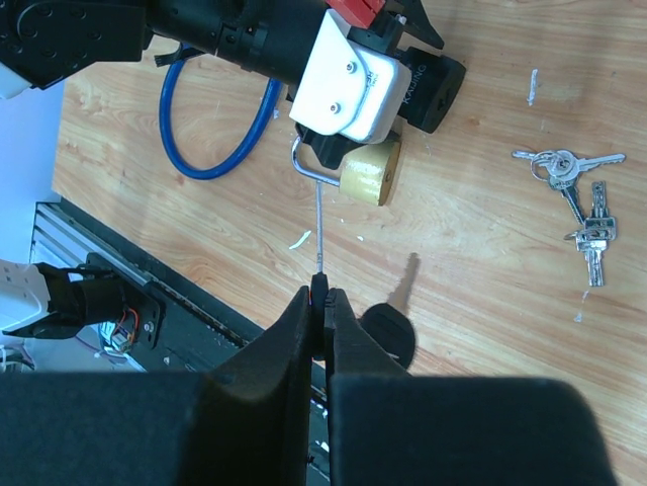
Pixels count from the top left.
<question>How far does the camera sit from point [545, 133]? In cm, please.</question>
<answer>Around 30.8 centimetres.</answer>
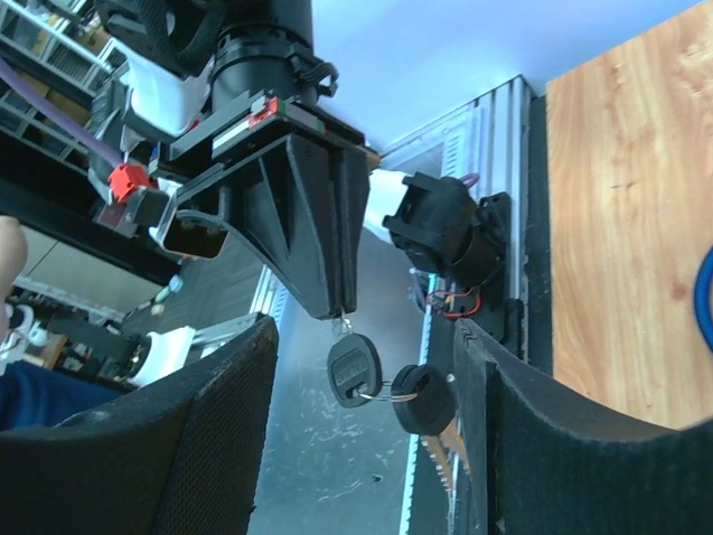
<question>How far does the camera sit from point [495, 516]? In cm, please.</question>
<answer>Around 8.3 centimetres.</answer>
